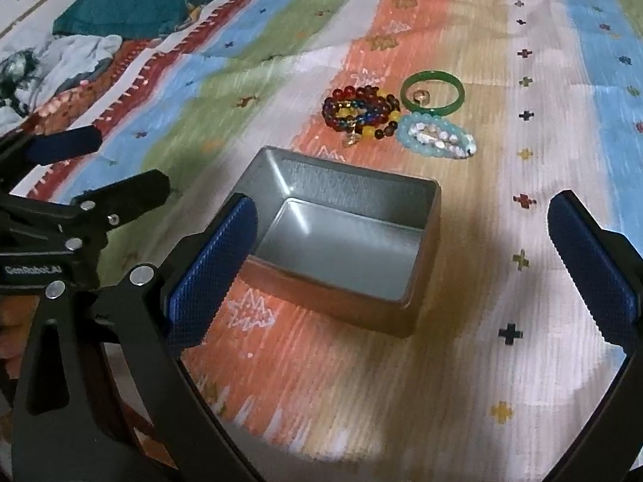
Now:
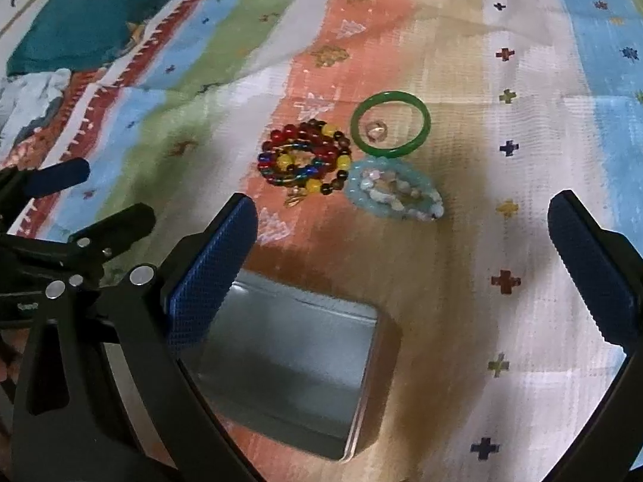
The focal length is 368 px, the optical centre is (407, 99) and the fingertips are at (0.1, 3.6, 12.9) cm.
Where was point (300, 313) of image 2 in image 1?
[354, 218]
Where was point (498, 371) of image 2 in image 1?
[520, 265]
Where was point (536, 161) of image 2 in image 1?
[547, 124]
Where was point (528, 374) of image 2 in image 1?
[545, 270]
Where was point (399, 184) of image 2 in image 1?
[440, 133]
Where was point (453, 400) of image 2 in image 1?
[483, 286]
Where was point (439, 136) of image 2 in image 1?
[471, 104]
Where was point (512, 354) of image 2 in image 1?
[531, 253]
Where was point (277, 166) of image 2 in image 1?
[337, 116]
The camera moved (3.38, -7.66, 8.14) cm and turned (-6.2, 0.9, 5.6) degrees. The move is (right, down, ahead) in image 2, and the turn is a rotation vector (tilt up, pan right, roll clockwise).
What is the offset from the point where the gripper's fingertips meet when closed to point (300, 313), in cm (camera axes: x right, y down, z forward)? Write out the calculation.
Same point in image 1: (354, 218)
Lens distortion: too large to triangulate
Estimated depth: about 21.4 cm
Right of the camera: about -7.4 cm
Down from the camera: about 14.7 cm
Offset = (right, down, depth) - fingertips = (-7.4, 14.7, 21.4) - (0.1, 3.6, 12.9) = (-7.5, 11.1, 8.5) cm
Between the fingers? no
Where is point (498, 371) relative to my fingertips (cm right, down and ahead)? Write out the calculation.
Same point in image 1: (520, 265)
Lens distortion: too large to triangulate
Estimated depth: about 17.2 cm
Right of the camera: about 5.4 cm
Down from the camera: about 16.5 cm
Offset = (right, down, depth) - fingertips = (5.4, 16.5, 17.2) - (0.1, 3.6, 12.9) = (5.3, 12.9, 4.3) cm
Between the fingers? no
